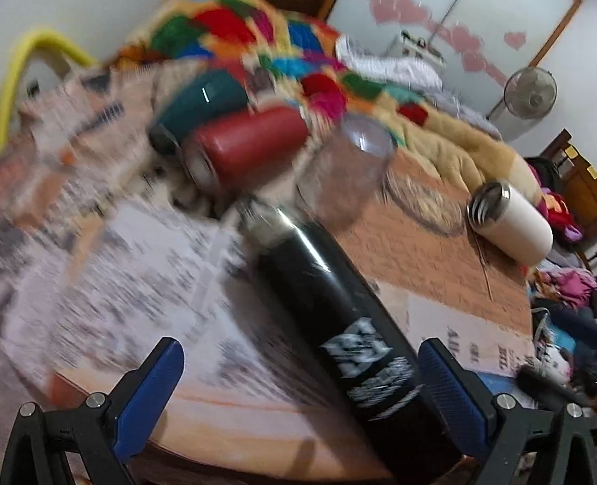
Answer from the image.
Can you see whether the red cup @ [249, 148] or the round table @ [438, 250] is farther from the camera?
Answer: The round table is deeper.
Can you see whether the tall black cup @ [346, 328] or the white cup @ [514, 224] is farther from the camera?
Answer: The white cup is deeper.
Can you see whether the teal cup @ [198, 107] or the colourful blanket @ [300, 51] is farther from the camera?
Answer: The colourful blanket is deeper.
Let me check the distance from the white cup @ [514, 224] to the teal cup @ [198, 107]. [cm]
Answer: Estimated: 38.3 centimeters.
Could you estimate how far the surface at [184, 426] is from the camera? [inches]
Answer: Maybe 5.5 inches.
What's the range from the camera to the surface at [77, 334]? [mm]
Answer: Roughly 143 millimeters.
